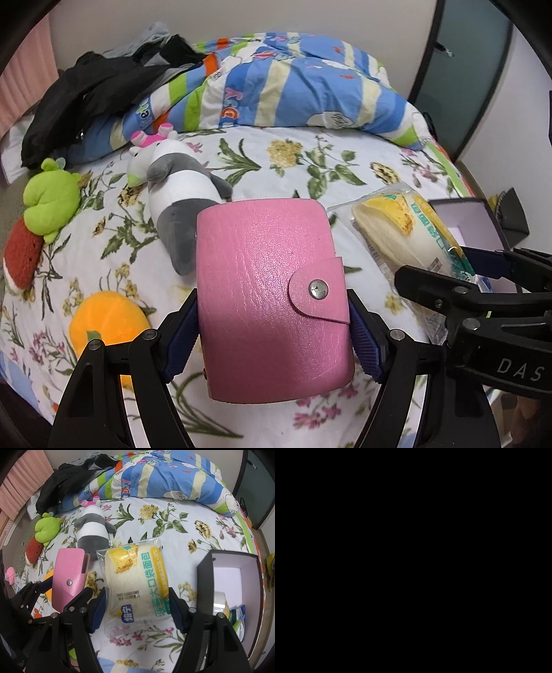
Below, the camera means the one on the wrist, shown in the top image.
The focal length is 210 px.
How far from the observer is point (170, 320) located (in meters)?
0.081

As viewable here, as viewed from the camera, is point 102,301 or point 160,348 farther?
point 102,301

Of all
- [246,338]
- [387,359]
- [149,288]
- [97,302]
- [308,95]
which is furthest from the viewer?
[308,95]

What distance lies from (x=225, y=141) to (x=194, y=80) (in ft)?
0.680

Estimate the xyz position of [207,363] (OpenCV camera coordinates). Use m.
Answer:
(-0.032, 0.061, 0.084)

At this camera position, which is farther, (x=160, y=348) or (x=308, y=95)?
(x=308, y=95)

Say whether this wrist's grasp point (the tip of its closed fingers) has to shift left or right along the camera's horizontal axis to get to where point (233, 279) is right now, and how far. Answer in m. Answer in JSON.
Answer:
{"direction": "left", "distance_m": 0.018}

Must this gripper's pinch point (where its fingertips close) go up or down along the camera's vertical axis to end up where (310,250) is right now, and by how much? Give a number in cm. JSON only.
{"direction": "up", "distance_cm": 2.8}

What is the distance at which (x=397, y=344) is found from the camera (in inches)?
2.53

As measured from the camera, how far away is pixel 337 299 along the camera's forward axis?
0.093m

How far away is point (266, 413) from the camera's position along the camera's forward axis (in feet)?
0.677

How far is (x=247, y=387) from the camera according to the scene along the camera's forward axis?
7.8 cm

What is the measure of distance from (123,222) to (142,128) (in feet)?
0.953

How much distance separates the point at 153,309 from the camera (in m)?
0.273

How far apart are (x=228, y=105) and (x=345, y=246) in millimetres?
443

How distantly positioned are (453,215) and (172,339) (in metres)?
0.471

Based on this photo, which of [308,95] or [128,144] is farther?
[128,144]

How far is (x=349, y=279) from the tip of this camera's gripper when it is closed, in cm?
21.6

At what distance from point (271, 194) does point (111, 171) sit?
0.464m

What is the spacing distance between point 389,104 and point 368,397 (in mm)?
624

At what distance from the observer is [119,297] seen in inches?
9.01

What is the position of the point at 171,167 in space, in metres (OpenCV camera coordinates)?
(-0.154, -0.102, 0.281)

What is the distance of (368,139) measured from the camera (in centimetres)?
51.1

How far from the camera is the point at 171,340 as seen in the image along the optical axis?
70 mm

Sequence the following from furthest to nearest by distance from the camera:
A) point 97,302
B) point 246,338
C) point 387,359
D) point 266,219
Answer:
point 97,302, point 266,219, point 246,338, point 387,359

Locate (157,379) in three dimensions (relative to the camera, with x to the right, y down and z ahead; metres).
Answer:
(-0.038, 0.047, 0.050)

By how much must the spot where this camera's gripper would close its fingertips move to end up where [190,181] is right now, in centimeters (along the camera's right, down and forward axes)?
(-11.9, -11.1, 15.0)
